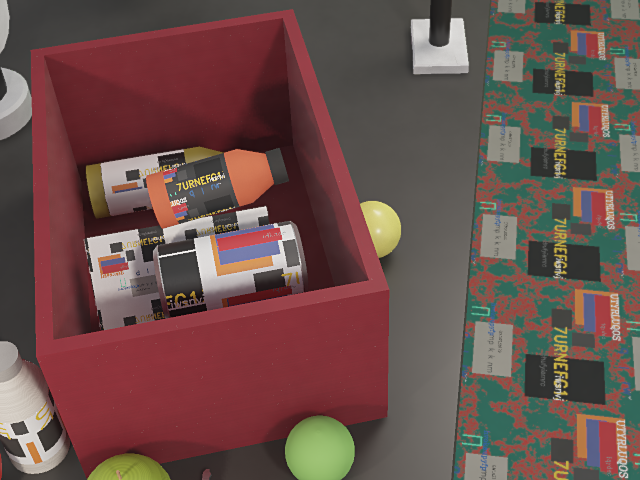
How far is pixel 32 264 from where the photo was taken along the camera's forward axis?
1.006 m

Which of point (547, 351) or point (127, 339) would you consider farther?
point (547, 351)

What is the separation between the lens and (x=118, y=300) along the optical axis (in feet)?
2.842

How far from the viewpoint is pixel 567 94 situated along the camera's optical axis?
245.6 cm

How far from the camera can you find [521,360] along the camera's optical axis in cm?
191.2

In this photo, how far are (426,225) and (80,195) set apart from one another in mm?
365

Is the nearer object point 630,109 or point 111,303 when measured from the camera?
point 111,303

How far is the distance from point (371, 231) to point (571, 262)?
1.224 meters

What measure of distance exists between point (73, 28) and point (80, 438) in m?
0.670

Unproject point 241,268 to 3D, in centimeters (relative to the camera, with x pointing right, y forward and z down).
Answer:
(-6.4, 81.2, 2.3)

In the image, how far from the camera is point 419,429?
85.4 centimetres

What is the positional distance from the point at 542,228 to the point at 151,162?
4.288 ft

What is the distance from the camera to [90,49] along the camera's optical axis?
968mm

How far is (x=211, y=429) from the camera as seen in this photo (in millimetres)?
822

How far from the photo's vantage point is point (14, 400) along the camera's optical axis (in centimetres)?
77.2

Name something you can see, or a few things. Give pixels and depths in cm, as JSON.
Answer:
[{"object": "bottle", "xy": [213, 185], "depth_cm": 83.7}]

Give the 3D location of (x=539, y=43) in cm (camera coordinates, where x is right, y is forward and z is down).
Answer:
(57.4, 260.4, -51.3)

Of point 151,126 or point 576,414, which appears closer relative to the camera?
point 151,126
